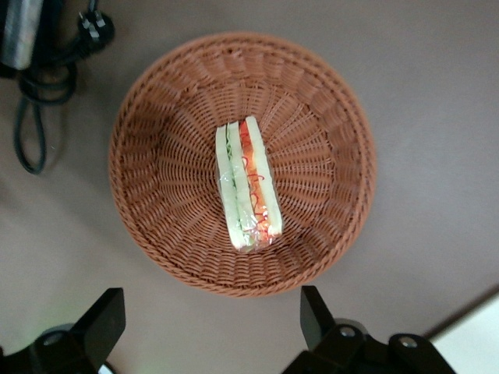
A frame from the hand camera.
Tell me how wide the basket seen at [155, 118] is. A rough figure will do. It measures about 0.29 m.
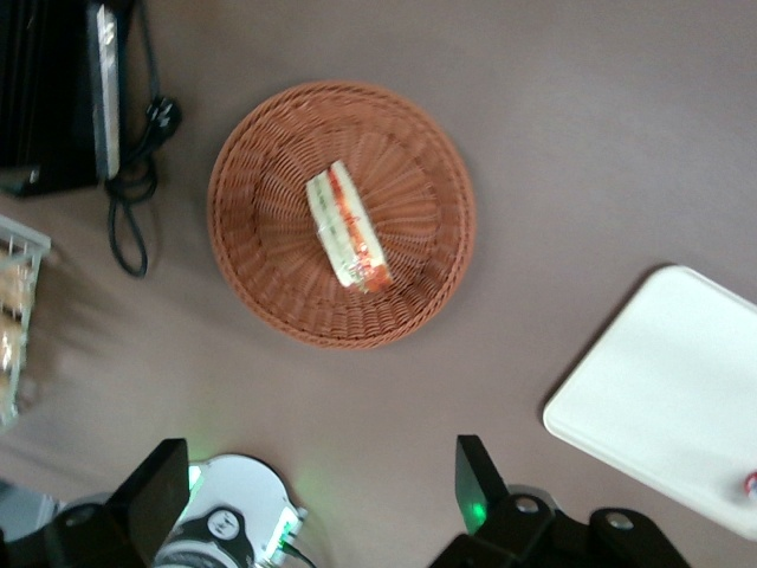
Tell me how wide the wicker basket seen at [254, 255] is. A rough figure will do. It measures about 0.29 m.
